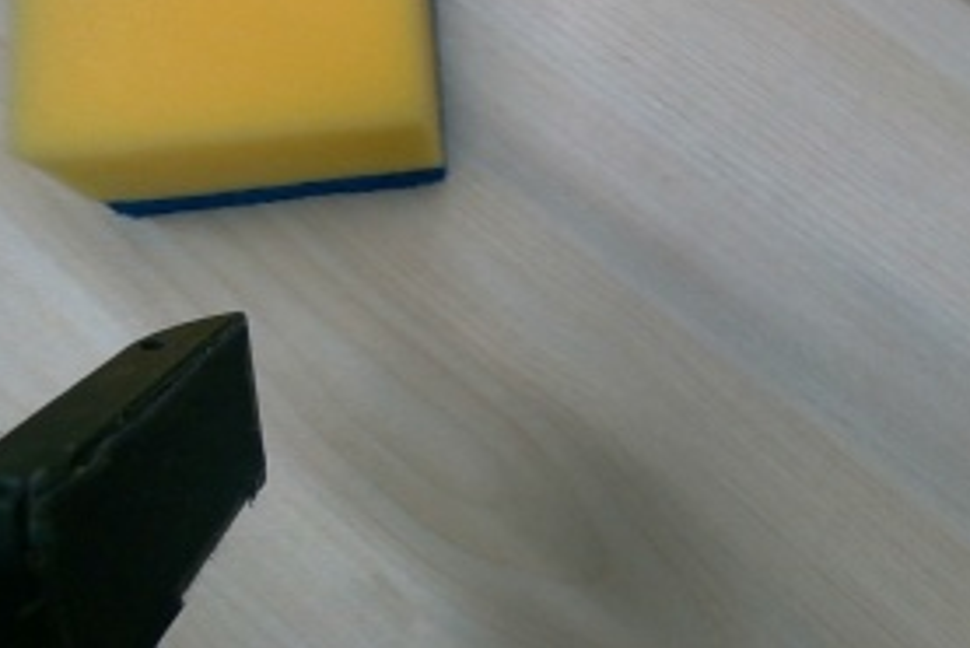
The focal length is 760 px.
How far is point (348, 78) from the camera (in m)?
0.125
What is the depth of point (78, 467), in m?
0.060
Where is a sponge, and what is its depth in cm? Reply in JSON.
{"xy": [229, 54], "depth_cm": 12.5}
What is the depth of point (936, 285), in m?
0.158
